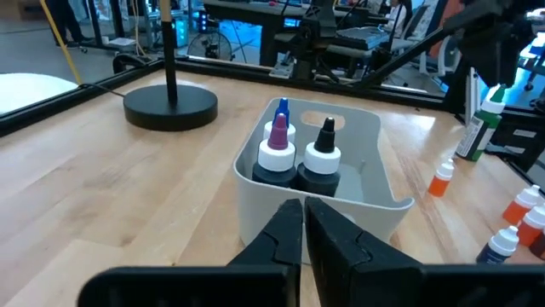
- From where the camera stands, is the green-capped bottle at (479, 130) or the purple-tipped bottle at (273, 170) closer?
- Comparing the green-capped bottle at (479, 130) and the purple-tipped bottle at (273, 170), the smaller distance from the camera belongs to the purple-tipped bottle.
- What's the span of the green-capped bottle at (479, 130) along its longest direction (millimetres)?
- Measured along its longest side, the green-capped bottle at (479, 130) is about 115 mm.
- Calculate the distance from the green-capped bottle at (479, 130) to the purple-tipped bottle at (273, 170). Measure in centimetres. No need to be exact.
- The direct distance between the green-capped bottle at (479, 130) and the purple-tipped bottle at (273, 170) works out to 38 cm.
